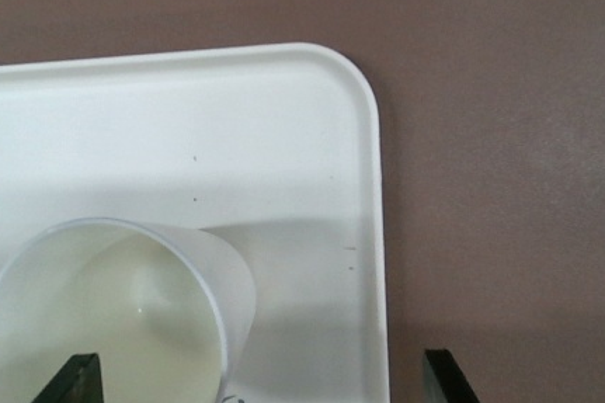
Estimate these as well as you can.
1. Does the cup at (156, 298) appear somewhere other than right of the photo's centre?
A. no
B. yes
B. yes
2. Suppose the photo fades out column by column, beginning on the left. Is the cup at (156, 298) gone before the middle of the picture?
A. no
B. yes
B. yes
